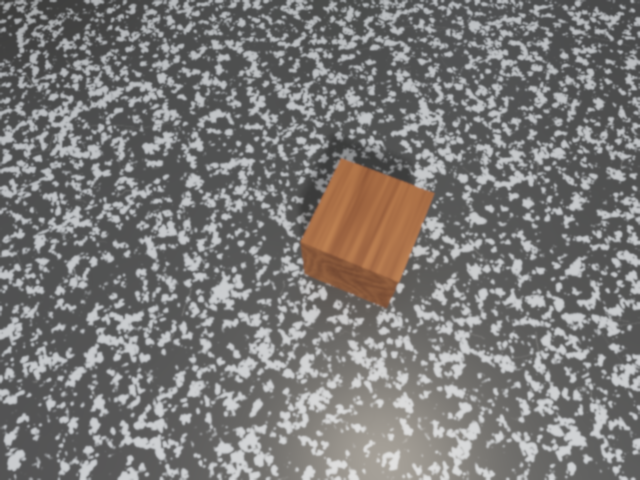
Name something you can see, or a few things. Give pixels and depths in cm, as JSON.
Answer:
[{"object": "block", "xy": [364, 232], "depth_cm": 22.3}]

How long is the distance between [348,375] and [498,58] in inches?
8.41

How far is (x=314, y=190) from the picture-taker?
282 mm

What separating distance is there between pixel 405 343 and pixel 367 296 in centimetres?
3.0

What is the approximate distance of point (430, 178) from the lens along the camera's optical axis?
284 millimetres

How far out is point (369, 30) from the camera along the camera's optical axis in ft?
1.063

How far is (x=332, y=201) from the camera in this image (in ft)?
0.751

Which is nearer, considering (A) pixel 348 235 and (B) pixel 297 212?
(A) pixel 348 235

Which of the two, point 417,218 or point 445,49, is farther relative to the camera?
point 445,49

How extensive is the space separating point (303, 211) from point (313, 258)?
49 mm

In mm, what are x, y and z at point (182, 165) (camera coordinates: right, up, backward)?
(-78, 42, -289)

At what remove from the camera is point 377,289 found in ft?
0.773

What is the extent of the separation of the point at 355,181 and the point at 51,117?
0.194 meters

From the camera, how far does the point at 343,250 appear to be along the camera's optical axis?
220 millimetres

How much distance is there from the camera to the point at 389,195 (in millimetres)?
230

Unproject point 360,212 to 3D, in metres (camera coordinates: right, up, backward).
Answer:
(0.018, 0.012, -0.227)

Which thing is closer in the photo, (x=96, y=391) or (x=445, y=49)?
(x=96, y=391)

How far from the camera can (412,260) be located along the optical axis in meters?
0.267
